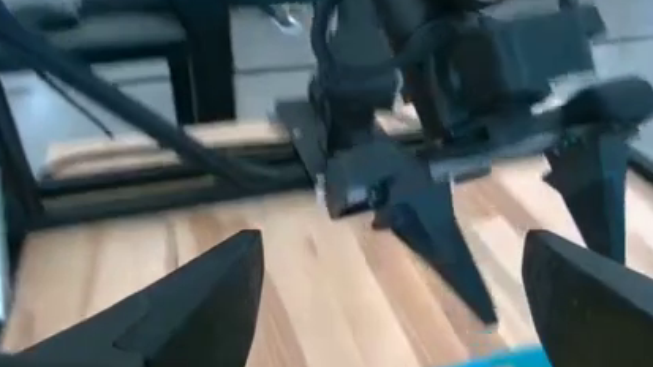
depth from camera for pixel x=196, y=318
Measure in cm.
7.3
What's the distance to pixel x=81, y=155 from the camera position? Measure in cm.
61.9
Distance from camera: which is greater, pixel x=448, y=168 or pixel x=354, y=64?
pixel x=354, y=64
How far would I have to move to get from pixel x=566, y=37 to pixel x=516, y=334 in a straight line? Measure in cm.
30.3
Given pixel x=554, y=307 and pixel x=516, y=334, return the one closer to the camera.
pixel x=554, y=307
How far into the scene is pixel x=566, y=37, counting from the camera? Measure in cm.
22.1
